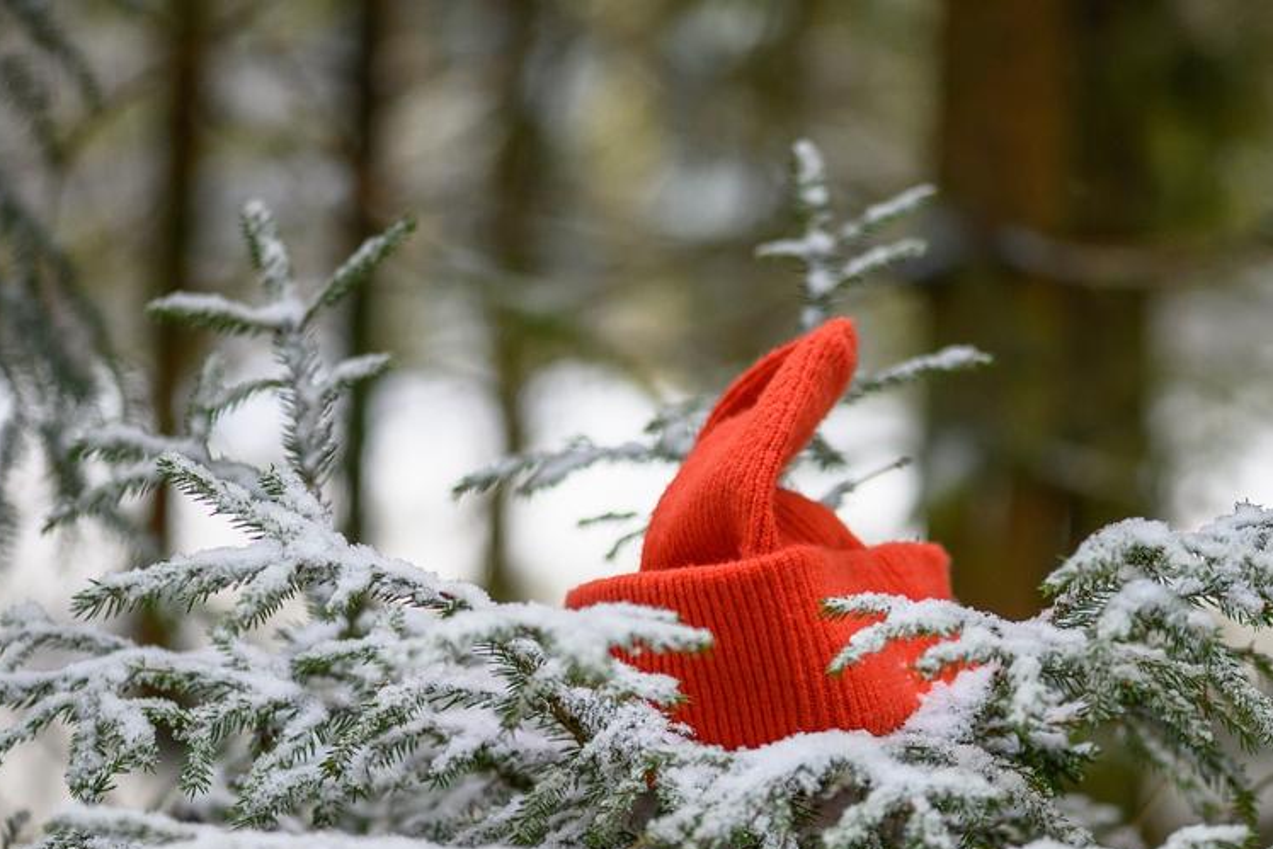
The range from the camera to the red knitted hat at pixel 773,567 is 0.978 metres.
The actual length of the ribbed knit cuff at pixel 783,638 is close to 0.200 metres.
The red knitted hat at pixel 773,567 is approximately 0.206 metres in width.
